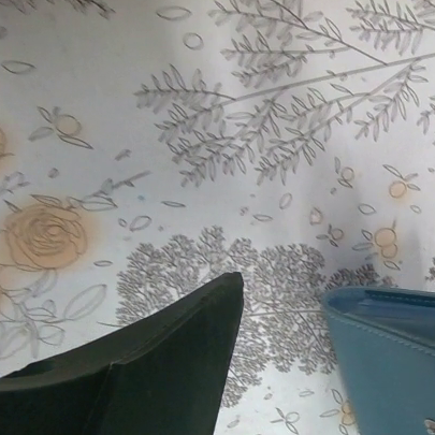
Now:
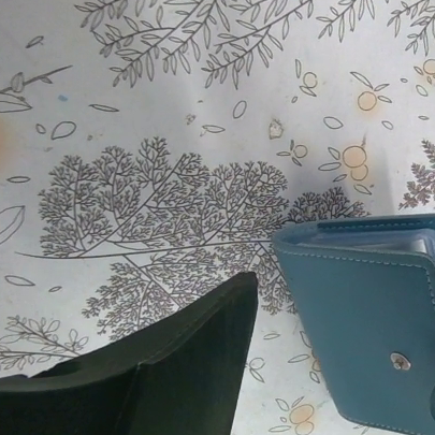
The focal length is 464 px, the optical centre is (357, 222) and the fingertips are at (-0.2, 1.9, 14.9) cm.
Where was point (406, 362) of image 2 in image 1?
out of view
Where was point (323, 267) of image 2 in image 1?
[360, 334]
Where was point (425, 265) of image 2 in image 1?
out of view
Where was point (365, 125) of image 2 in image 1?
[395, 209]
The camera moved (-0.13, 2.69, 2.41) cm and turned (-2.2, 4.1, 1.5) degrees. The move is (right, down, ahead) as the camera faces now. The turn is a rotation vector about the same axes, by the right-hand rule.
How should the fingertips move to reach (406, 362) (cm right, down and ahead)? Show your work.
Match in image 1: out of view, so can't triangulate
Depth by eye ~ 18.0 cm
Right of the camera = (x - centre x) * depth / focal length = (406 - 357) * 18.0 / 464 = 1.9 cm
Down from the camera = (y - centre y) * depth / focal length = (362 - 222) * 18.0 / 464 = 5.4 cm
Offset = (right, down, depth) - fingertips = (1.9, 5.4, 18.0) - (-0.2, 1.9, 14.9) = (2.1, 3.5, 3.1) cm
If I closed now, would that point be between the fingertips? no
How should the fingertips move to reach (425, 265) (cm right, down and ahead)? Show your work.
Match in image 1: out of view, so can't triangulate
Depth by eye ~ 15.2 cm
Right of the camera = (x - centre x) * depth / focal length = (425 - 357) * 15.2 / 464 = 2.2 cm
Down from the camera = (y - centre y) * depth / focal length = (265 - 222) * 15.2 / 464 = 1.4 cm
Offset = (right, down, depth) - fingertips = (2.2, 1.4, 15.2) - (-0.2, 1.9, 14.9) = (2.4, -0.5, 0.3) cm
If I closed now, would that point be between the fingertips? maybe
